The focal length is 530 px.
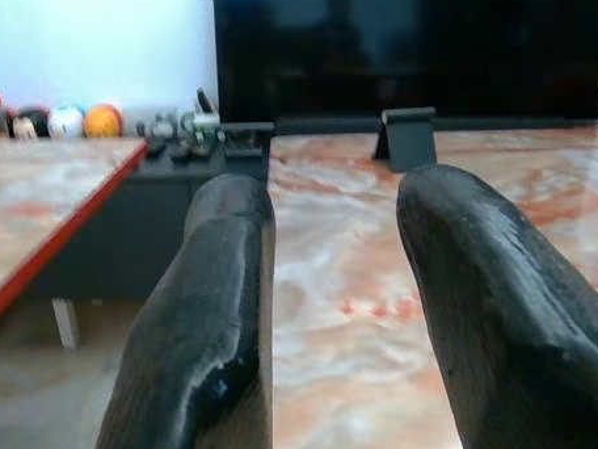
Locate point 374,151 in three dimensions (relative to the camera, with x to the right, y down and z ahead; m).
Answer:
(0.104, -0.102, 0.737)

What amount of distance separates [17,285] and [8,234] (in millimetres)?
95

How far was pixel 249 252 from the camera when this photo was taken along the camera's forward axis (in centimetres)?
6.9

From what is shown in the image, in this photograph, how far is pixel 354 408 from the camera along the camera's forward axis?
0.906ft

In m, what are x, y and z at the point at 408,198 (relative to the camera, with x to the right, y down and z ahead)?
(0.020, -0.005, 0.095)

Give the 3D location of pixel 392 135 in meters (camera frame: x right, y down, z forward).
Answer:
(0.119, -0.114, 0.676)

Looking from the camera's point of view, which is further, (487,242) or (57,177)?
(57,177)

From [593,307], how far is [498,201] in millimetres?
21

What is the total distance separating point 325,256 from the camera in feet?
1.461

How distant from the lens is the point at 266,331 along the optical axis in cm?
6.5

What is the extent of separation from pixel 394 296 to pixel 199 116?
1.213 m

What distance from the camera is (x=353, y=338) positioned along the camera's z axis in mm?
335

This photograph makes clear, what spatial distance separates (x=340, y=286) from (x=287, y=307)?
0.048 meters

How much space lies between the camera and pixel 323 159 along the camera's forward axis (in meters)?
0.743

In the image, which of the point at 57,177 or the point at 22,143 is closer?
the point at 57,177

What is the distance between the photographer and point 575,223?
1.647ft

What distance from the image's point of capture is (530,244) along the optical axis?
6.9 centimetres

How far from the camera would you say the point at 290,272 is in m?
0.419

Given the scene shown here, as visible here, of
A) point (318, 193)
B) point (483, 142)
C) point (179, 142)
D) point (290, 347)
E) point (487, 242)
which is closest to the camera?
point (487, 242)

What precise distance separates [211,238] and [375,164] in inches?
25.91

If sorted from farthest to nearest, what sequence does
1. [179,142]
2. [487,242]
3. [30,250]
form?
[179,142] > [30,250] > [487,242]

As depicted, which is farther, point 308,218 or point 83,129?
point 83,129
